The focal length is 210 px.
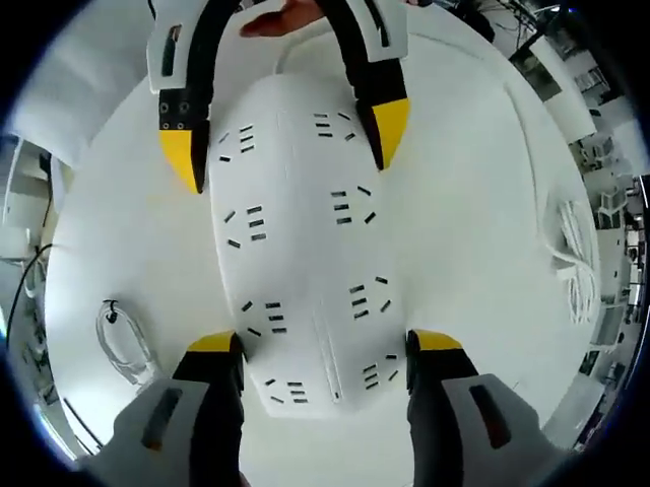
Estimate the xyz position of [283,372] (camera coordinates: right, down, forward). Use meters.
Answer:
(-0.021, 0.065, 0.092)

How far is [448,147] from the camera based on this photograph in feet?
0.44

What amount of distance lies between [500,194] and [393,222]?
115mm

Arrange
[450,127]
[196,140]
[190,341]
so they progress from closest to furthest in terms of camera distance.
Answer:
[196,140], [190,341], [450,127]

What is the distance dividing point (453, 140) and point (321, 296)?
155 mm

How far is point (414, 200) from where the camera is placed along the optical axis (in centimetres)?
13.0

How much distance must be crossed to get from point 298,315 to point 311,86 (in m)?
0.12

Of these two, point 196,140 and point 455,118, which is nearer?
point 196,140

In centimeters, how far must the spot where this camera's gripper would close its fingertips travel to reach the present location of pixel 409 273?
5.5

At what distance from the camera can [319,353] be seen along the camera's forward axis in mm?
91

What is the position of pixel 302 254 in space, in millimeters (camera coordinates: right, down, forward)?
(-10, 5, 95)

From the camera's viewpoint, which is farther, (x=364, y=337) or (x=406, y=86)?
(x=406, y=86)

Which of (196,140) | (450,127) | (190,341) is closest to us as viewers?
(196,140)

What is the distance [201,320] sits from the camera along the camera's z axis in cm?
11.6

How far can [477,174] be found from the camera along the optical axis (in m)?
0.14

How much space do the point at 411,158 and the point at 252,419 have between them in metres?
0.23

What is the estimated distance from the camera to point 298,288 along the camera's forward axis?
94mm

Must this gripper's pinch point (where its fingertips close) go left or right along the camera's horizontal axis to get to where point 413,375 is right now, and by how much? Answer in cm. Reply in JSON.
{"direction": "right", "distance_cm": 2.6}

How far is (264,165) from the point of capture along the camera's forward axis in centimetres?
9.2

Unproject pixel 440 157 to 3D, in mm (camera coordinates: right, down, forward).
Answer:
(85, -63, 134)

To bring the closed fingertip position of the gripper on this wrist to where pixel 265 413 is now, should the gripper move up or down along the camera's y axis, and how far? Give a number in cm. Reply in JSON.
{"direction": "down", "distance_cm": 7.1}

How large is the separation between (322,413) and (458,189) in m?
0.17

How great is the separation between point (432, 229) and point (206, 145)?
0.15 metres

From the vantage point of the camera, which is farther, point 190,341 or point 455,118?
point 455,118

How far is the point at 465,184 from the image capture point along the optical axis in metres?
0.14

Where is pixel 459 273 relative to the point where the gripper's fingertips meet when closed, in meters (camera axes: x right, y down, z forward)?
(0.085, -0.033, 0.004)

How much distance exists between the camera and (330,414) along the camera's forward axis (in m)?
0.09
